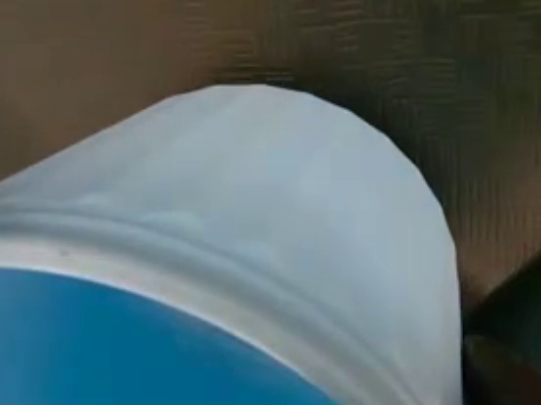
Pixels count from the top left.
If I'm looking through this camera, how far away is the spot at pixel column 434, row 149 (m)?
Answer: 0.127 m
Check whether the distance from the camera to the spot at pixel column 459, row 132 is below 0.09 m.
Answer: No
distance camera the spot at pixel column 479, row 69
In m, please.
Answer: 0.117 m
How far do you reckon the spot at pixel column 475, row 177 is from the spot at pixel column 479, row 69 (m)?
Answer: 0.022 m
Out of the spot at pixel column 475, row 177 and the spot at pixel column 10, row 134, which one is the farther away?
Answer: The spot at pixel column 10, row 134
